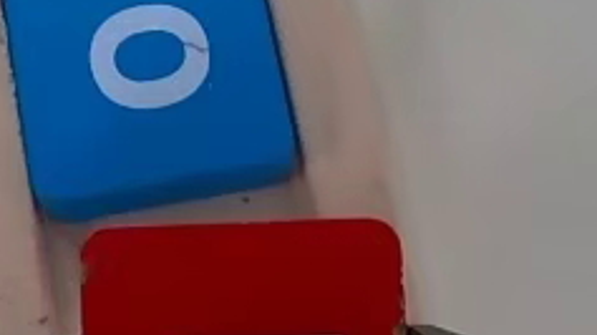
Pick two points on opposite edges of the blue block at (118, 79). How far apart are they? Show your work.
Actual size ≈ 3.2 cm
Endpoints: (18, 99), (275, 50)
Size in pixels = sqrt((275 - 18)^2 + (99 - 50)^2) = 262 px
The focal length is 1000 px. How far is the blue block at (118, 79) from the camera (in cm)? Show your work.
Depth = focal length * actual size / size in pixels = 1000 * 3.2 / 262 = 12.2 cm
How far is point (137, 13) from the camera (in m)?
0.12
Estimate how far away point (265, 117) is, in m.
0.12
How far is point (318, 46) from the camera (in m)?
0.12
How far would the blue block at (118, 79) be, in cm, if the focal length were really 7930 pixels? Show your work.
Depth = focal length * actual size / size in pixels = 7930 * 3.2 / 262 = 96.9 cm
